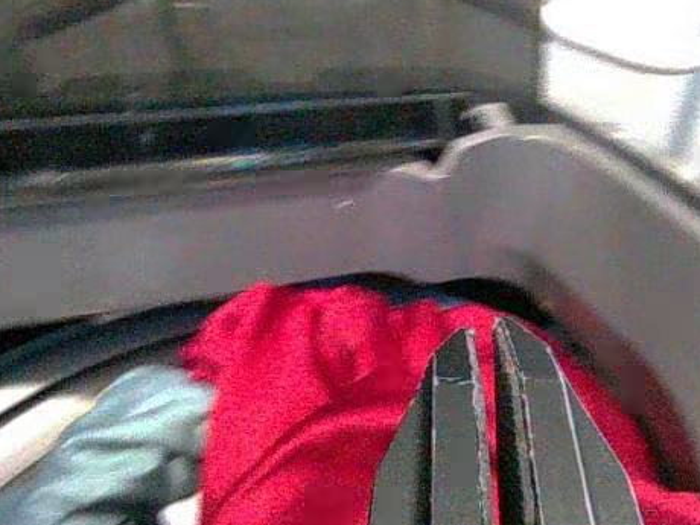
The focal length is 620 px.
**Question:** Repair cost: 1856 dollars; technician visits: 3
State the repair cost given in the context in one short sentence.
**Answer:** The repair cost is 1856 dollars.

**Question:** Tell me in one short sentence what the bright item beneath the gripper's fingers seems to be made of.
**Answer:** It seems to be made of soft fabric.

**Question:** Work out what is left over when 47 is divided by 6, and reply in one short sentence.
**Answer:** The remainder is 5.

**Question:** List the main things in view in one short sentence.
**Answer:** In view are a red cloth, a pale grey-green cloth, a curved grey rim or wall, and two dark gripper fingers.

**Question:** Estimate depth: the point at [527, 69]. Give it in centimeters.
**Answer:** approx. 34.9 centimeters

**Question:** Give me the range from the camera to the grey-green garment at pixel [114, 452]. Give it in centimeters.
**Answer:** approx. 23.0 centimeters

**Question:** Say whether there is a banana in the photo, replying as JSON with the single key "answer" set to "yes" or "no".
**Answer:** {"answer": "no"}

